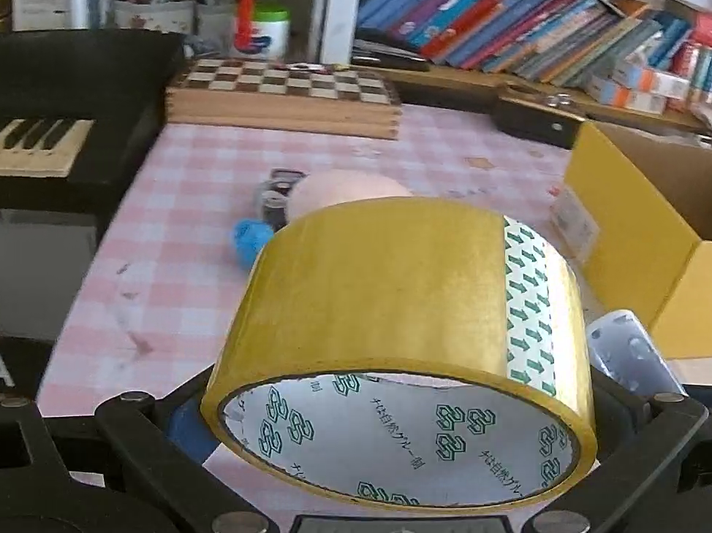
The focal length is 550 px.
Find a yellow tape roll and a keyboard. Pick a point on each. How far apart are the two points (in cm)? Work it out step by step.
Yellow tape roll: pixel (405, 353), depth ≈ 8.6 cm
Keyboard: pixel (23, 119), depth ≈ 52.5 cm
Gap in the image plane ≈ 47.3 cm
Depth gap = 52.5 − 8.6 = 43.9 cm
Straight-line distance = √(gap in the image plane² + depth gap²) = √(47.3² + 43.9²) = 64.5 cm
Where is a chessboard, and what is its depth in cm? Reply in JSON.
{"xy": [295, 96], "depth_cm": 62.5}
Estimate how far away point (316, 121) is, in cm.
64.0
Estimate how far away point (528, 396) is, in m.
0.087
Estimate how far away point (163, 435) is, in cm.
7.9
